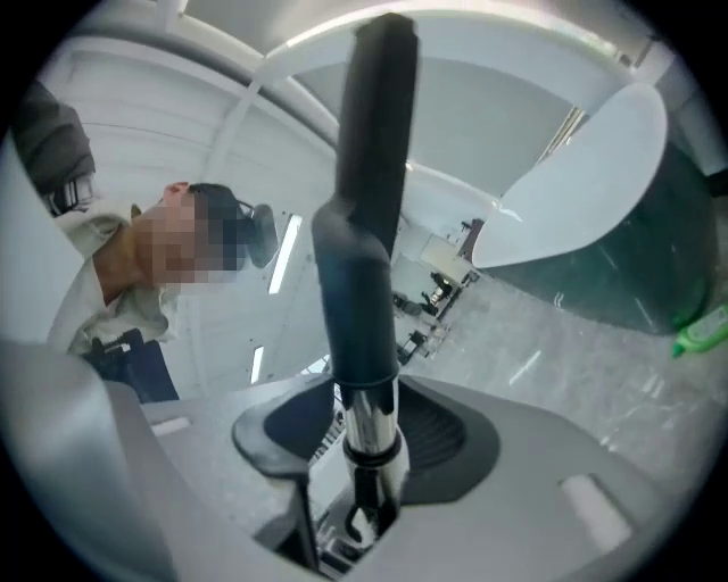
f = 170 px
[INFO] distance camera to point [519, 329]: 1.1m.
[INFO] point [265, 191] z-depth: 1.8m.
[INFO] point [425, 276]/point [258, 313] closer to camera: Point [258, 313].
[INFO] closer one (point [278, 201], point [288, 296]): Point [278, 201].
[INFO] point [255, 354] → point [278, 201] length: 2.7m.
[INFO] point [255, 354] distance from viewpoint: 2.8m.
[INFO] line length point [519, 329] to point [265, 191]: 3.0m.
